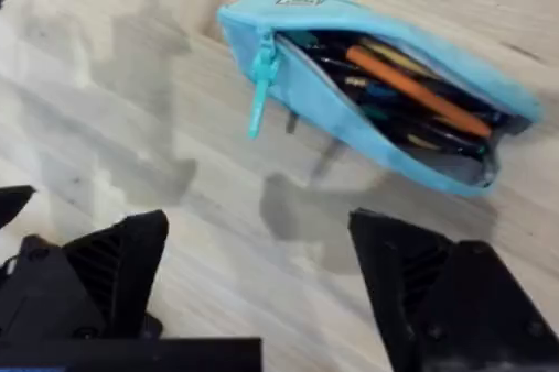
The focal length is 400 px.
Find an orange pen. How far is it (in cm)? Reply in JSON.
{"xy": [416, 88], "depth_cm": 28.3}
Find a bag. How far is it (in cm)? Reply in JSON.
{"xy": [383, 93], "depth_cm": 29.5}
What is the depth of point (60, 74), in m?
0.436
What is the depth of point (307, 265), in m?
0.376
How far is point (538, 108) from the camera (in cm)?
24.2
